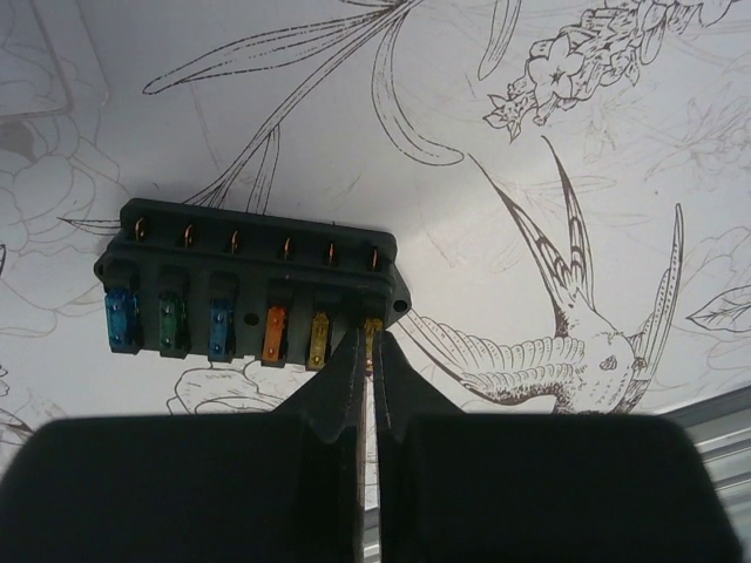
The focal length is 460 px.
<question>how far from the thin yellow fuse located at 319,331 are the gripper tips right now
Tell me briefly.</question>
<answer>1.3 centimeters from the fingertips.</answer>
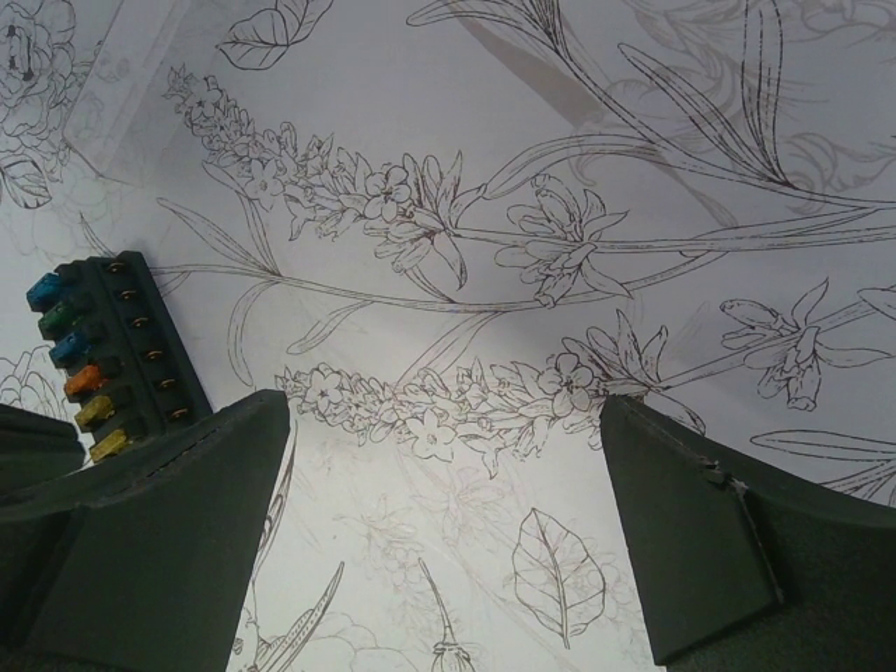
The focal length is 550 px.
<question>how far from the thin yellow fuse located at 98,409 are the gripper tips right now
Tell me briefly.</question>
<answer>16.8 centimeters from the fingertips.</answer>
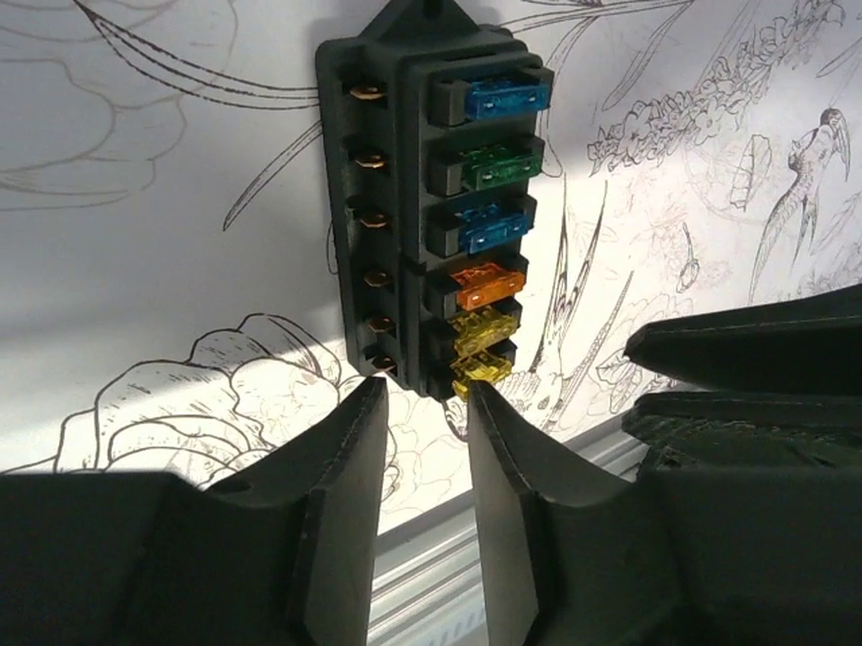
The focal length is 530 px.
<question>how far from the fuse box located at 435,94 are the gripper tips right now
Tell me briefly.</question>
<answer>7.8 centimeters from the fingertips.</answer>
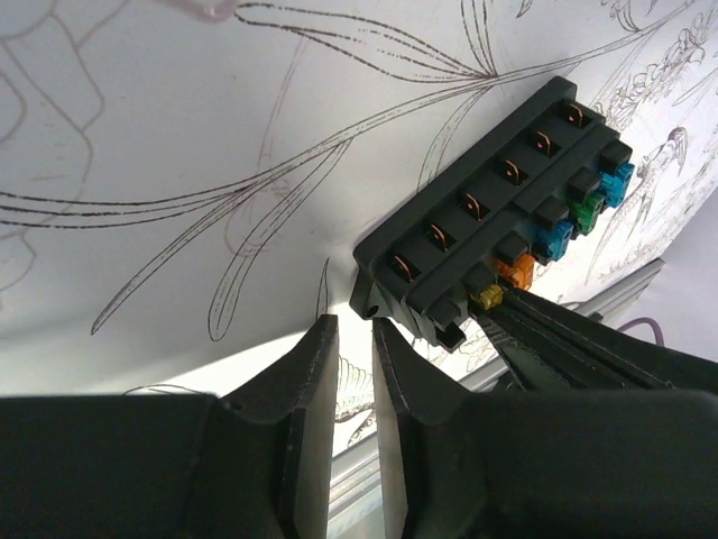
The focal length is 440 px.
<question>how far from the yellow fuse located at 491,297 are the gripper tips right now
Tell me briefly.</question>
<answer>5.0 centimeters from the fingertips.</answer>
